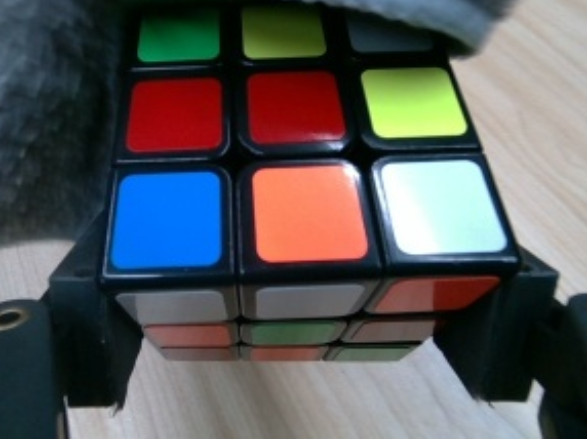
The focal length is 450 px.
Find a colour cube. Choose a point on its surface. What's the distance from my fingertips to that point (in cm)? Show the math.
Where the fingertips would meet: at (278, 226), depth ≈ 11.2 cm
Colour cube: at (308, 236), depth ≈ 6.5 cm
Ahead = object depth - fingertip depth = 6.5 - 11.2 = -4.7 cm
Right of the fingertips ≈ 0.1 cm
Down from the fingertips ≈ -0.2 cm
Distance = √(ahead² + right² + down²) = √((-4.7)² + 0.1² + (-0.2)²) = 4.7 cm
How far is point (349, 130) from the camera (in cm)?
7.3
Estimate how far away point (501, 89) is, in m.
0.23
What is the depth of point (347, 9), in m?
0.09
